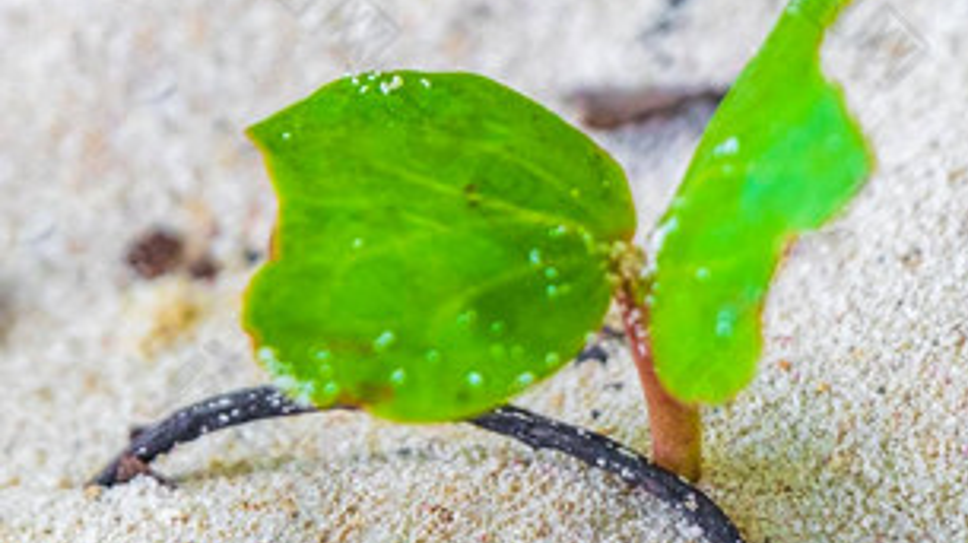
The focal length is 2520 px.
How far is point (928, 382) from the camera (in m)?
0.270
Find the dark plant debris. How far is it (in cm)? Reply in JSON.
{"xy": [595, 458], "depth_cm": 25.9}
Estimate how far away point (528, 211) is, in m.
0.242
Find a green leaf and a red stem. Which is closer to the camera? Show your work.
Green leaf: at (760, 185), depth: about 22.7 cm
Red stem: at (658, 398), depth: about 25.2 cm
Depths: 22.7 < 25.2
Closer to the camera: green leaf
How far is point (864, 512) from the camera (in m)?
0.257
